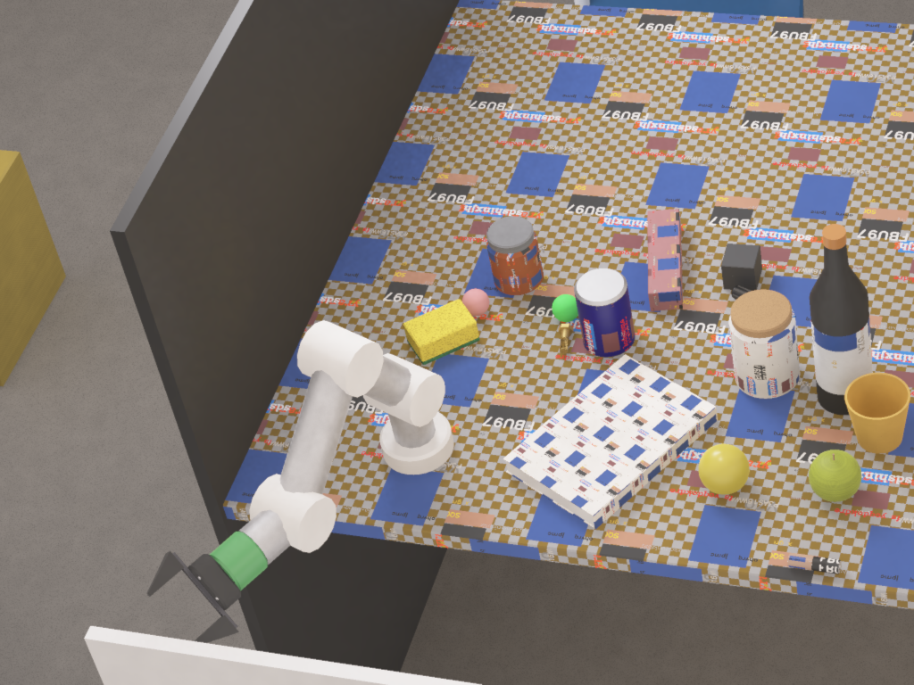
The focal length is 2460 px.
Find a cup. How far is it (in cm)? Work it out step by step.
Location: (878, 410)
Opposite edges: (870, 372), (893, 448)
Span in pixels = √((893 − 870)² + (448 − 372)²) = 79 px
Physical span ≈ 10.4 cm
Distance from the camera = focal length × physical span ÷ span in pixels = 2460 × 10.4 ÷ 79 = 323.8 cm
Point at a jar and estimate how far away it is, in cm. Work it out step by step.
Location: (514, 256)
Opposite edges: (506, 216), (522, 293)
Span in pixels = √((522 − 506)² + (293 − 216)²) = 79 px
Physical span ≈ 11.4 cm
Distance from the camera = focal length × physical span ÷ span in pixels = 2460 × 11.4 ÷ 79 = 355.0 cm
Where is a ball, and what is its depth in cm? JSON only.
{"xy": [565, 308], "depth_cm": 348.6}
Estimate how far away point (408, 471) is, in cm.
334.3
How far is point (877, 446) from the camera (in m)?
3.232
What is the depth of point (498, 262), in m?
3.525
